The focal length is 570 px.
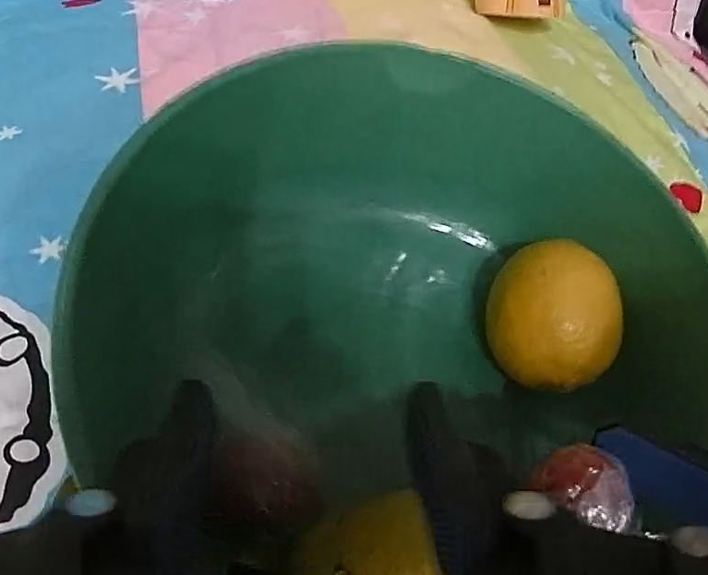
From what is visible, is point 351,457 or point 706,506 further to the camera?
point 351,457

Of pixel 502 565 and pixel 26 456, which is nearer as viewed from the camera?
pixel 502 565

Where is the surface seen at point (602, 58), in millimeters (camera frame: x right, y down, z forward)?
(201, -179, 395)

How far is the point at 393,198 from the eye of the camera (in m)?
0.227

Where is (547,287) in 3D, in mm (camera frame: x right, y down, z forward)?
(68, 1, 192)

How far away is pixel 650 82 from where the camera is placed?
0.411 meters

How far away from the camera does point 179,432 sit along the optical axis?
0.099 metres

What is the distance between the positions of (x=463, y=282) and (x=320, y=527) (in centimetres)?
12.2

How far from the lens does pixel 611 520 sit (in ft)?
0.367

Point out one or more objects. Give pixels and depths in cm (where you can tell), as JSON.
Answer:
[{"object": "green bowl", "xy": [635, 175], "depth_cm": 19.1}, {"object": "plastic-wrapped red fruit", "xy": [580, 478], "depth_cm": 11.9}, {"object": "blurred dark red fruit", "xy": [261, 483]}, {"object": "lemon", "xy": [554, 314], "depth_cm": 18.9}]

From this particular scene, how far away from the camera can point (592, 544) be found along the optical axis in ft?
0.234

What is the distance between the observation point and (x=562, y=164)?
20.5 centimetres

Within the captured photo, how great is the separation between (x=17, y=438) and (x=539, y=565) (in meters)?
0.165

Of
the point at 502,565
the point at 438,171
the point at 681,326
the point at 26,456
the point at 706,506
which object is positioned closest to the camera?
the point at 502,565

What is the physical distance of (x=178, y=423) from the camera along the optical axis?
0.334ft

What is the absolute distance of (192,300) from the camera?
7.22 inches

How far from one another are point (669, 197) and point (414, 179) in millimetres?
101
